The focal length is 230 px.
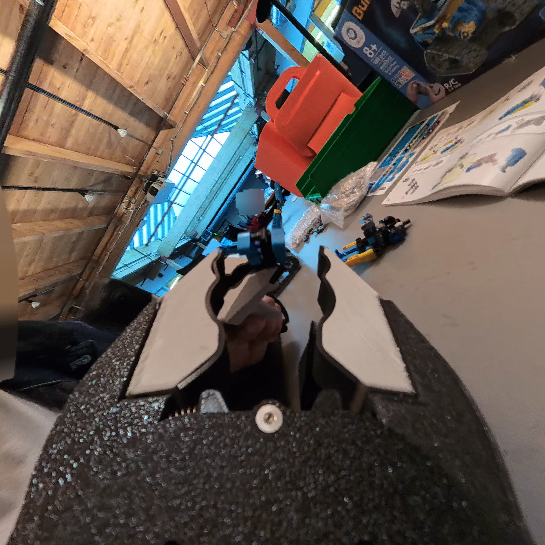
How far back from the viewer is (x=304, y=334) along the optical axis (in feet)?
1.050

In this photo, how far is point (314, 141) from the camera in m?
0.691

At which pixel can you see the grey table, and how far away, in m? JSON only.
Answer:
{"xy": [442, 324], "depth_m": 0.163}

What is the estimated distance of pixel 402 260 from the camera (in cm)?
24.0

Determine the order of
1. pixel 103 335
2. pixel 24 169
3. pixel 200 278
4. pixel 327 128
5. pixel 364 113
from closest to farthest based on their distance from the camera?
pixel 200 278, pixel 103 335, pixel 364 113, pixel 327 128, pixel 24 169

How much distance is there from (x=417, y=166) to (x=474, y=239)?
202 mm

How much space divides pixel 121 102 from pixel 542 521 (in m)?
4.847

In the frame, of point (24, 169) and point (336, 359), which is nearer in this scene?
point (336, 359)

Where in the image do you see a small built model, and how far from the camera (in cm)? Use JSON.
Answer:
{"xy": [380, 236], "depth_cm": 27.0}

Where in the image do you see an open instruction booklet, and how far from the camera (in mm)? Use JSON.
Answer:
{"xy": [471, 153], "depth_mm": 220}

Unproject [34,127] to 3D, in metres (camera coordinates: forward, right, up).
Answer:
(2.633, -2.741, 1.665)

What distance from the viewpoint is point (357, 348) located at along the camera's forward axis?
72 millimetres

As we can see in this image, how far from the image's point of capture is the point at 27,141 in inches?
102.24

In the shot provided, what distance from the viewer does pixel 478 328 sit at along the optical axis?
5.61 inches

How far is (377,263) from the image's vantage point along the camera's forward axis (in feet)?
0.905

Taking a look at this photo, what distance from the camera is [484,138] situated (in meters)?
0.215

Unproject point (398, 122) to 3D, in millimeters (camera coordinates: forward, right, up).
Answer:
(501, 276, 328)

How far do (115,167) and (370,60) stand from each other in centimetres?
464.6

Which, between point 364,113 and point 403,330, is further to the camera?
point 364,113

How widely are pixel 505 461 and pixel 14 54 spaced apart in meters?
3.206
